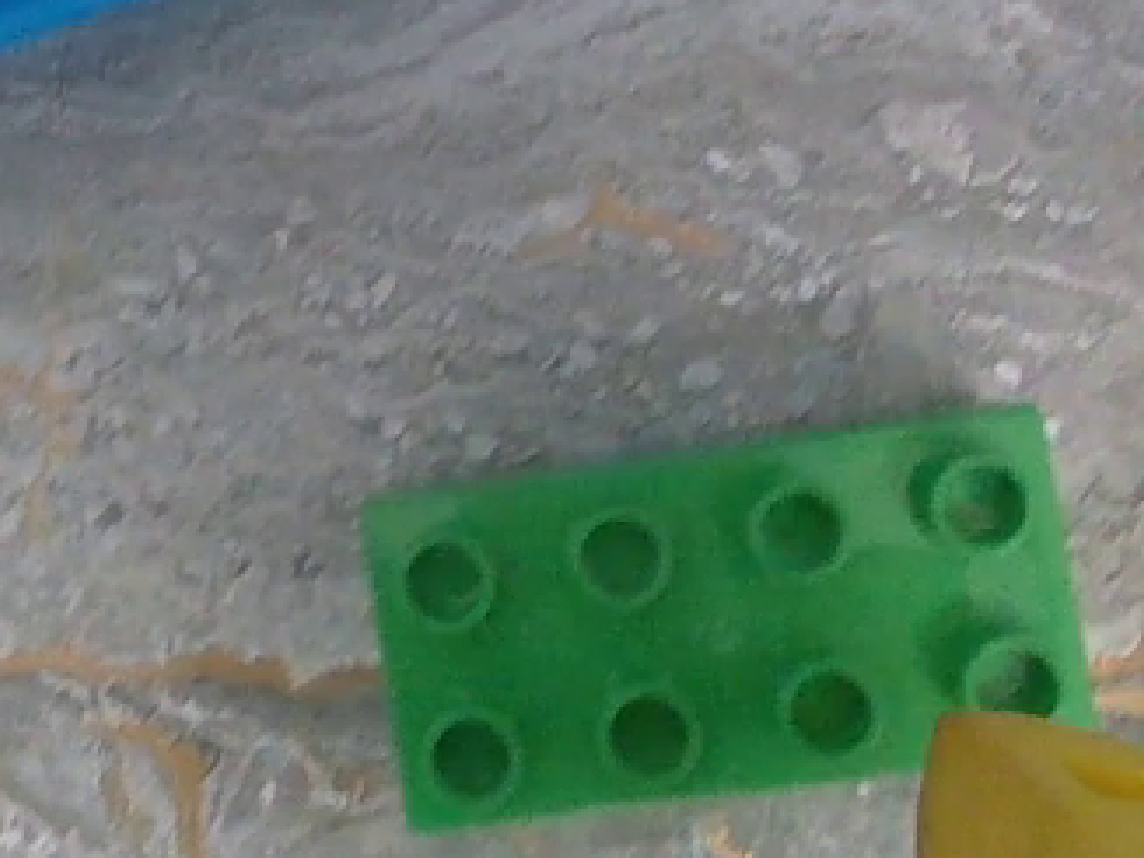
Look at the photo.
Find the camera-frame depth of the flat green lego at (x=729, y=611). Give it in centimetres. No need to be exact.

12

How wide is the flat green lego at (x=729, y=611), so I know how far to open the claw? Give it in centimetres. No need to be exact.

3

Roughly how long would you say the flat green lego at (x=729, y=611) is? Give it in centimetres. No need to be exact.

6

